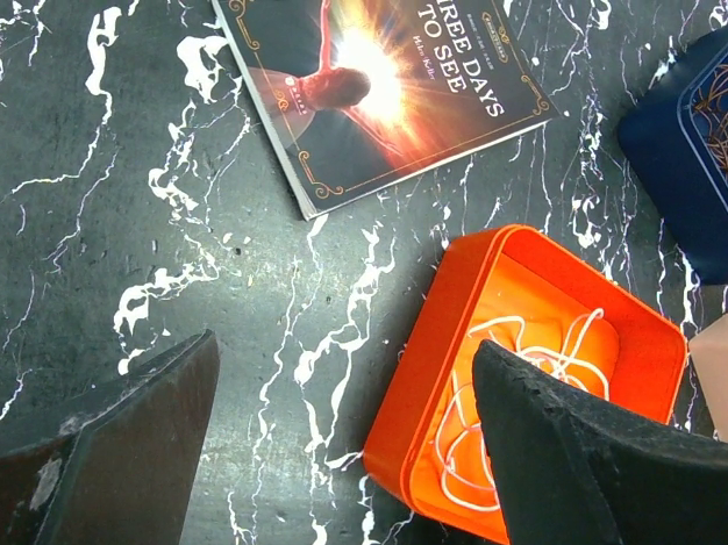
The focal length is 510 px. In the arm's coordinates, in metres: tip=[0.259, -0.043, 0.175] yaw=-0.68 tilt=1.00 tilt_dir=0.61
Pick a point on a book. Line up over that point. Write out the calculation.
Book: at (390, 84)
Where the gripper would land: (236, 330)
Offset right in the image ~ 0.095 m
Offset up in the image ~ 0.161 m
Image right, in the arm's axes = (cos(yaw), sin(yaw)) = (cos(-0.68), sin(-0.68)) = (0.778, -0.629)
Image up, in the arm's axes = (-sin(yaw), cos(yaw)) = (0.629, 0.778)
Move = offset right * image right + offset up * image up = 0.095 * (0.778, -0.629) + 0.161 * (0.629, 0.778) = (0.175, 0.066) m
Target = tip + move = (0.259, -0.043) + (0.175, 0.066) = (0.434, 0.023) m
Distance to move = sqrt(0.175**2 + 0.066**2) = 0.187 m
Lined up to begin with (within 0.02 m)? 0.187 >= 0.02, so no
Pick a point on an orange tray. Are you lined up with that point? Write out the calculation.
Orange tray: at (511, 273)
Where the gripper would land: (236, 330)
Offset right in the image ~ 0.200 m
Offset up in the image ~ 0.041 m
Image right, in the arm's axes = (cos(yaw), sin(yaw)) = (cos(-0.68), sin(-0.68)) = (0.778, -0.629)
Image up, in the arm's axes = (-sin(yaw), cos(yaw)) = (0.629, 0.778)
Move = offset right * image right + offset up * image up = 0.200 * (0.778, -0.629) + 0.041 * (0.629, 0.778) = (0.181, -0.094) m
Target = tip + move = (0.259, -0.043) + (0.181, -0.094) = (0.440, -0.137) m
Distance to move = sqrt(0.181**2 + (-0.094)**2) = 0.204 m
Lined up (within 0.02 m)? 0.204 >= 0.02, so no
